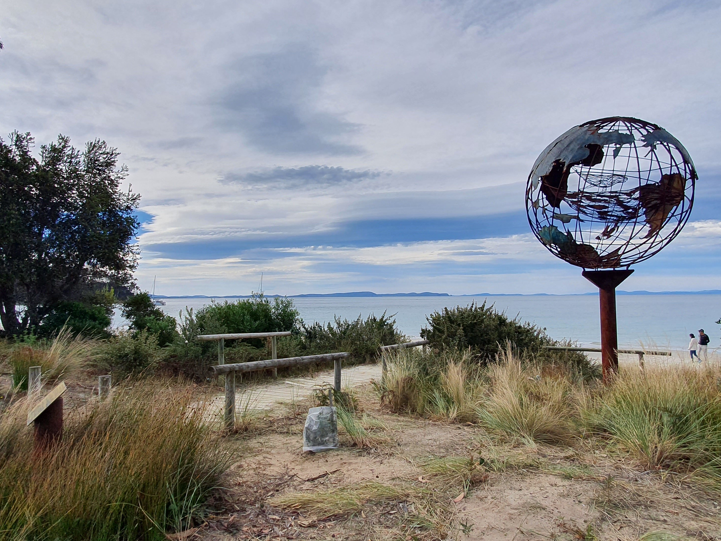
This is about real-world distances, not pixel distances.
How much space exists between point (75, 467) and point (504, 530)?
2.58 m

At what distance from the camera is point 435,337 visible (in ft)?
33.9

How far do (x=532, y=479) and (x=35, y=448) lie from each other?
3.49 meters

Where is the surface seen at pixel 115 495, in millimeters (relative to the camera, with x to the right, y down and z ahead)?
(-1447, 1326, 3050)

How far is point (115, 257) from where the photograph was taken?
550 inches

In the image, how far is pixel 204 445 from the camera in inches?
152

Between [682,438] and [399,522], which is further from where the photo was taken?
[682,438]

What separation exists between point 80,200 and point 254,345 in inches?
244

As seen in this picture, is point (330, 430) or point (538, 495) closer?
point (538, 495)

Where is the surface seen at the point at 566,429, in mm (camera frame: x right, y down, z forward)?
(2075, 1609, 5374)

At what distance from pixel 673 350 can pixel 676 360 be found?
596 mm

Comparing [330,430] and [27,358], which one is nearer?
[330,430]

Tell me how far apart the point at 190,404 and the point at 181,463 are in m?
0.91

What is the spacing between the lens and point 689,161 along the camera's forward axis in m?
6.39

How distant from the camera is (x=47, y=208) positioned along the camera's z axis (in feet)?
43.8

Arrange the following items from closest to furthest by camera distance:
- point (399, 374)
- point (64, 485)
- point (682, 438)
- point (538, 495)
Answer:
point (64, 485) < point (538, 495) < point (682, 438) < point (399, 374)

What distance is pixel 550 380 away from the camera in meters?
6.63

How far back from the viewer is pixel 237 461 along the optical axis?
449 centimetres

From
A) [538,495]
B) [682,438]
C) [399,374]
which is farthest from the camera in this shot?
[399,374]

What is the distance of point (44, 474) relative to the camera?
3.08 meters

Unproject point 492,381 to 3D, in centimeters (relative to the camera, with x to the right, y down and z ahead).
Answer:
(174, 147, 699)

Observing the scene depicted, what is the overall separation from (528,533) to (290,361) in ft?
12.8

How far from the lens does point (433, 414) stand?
6.38 metres
